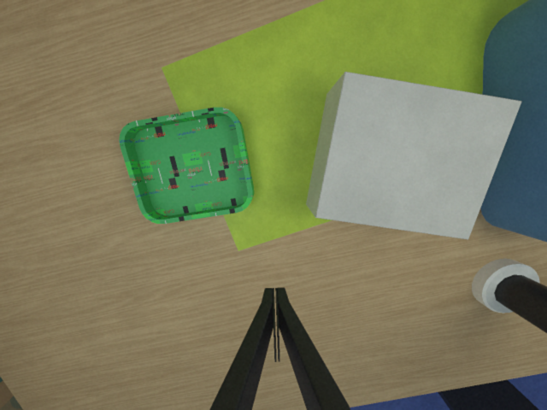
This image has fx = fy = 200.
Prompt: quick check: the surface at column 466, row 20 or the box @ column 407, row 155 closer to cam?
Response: the box @ column 407, row 155

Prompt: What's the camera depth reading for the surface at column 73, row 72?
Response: 27.5 cm

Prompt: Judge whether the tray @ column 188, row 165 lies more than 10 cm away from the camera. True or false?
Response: true

